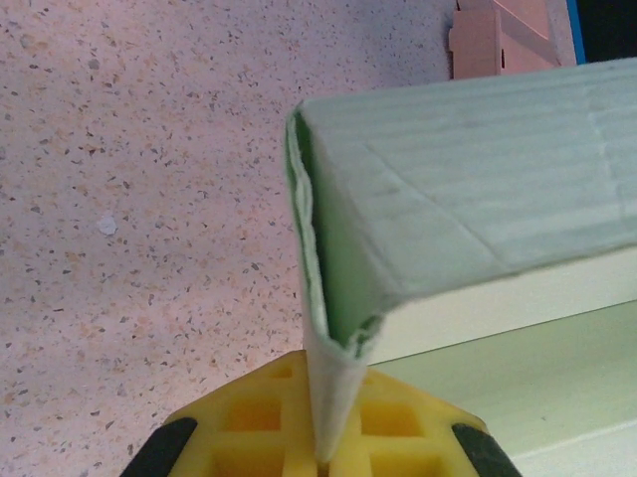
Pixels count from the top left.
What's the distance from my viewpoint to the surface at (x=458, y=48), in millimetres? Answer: 344 mm
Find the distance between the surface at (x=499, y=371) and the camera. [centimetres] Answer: 14.7 cm
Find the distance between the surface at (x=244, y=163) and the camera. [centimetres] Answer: 20.9 cm
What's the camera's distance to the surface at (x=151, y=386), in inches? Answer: 6.6 in
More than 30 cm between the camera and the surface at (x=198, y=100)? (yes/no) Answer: no
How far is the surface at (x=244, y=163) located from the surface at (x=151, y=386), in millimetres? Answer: 117 mm
